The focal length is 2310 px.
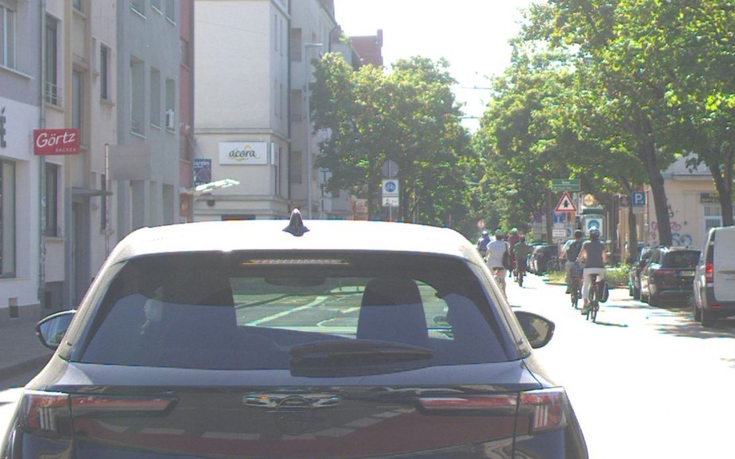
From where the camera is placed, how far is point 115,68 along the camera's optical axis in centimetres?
4948

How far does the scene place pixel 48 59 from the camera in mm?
41940

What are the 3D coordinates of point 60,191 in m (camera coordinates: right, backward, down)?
(-5.62, -42.53, -0.69)

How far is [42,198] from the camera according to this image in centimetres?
4192

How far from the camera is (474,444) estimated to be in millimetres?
6476

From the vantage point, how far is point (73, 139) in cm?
4184

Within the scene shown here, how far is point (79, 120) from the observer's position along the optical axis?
4540cm

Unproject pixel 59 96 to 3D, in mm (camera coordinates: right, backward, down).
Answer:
(-5644, -42668, -2425)

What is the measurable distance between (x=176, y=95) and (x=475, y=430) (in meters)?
53.2

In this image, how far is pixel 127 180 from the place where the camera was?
165 feet

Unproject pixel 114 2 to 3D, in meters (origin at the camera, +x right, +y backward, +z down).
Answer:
(-5.32, -48.96, -4.75)

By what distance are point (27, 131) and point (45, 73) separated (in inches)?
87.0

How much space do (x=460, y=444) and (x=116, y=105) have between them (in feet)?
144

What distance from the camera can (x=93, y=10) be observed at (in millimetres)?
46417

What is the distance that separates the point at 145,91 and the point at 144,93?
0.19 ft

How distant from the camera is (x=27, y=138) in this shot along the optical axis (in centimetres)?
3967
